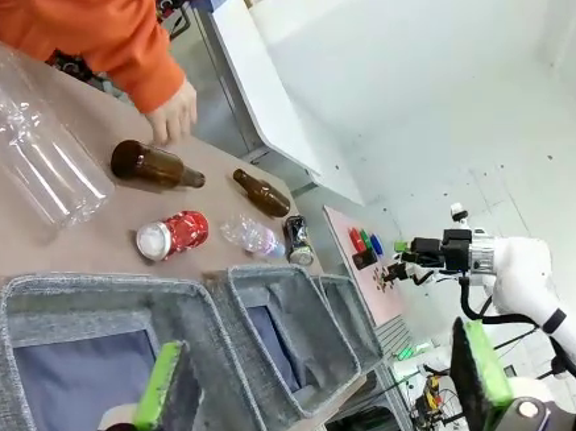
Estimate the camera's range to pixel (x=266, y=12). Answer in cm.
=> 218 cm.
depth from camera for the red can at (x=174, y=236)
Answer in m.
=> 0.61 m.
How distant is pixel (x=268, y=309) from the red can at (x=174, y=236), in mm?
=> 292 mm.
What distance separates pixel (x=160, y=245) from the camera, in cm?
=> 58 cm.
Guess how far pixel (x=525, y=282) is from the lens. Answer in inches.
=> 34 in.
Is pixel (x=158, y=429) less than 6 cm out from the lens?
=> No.
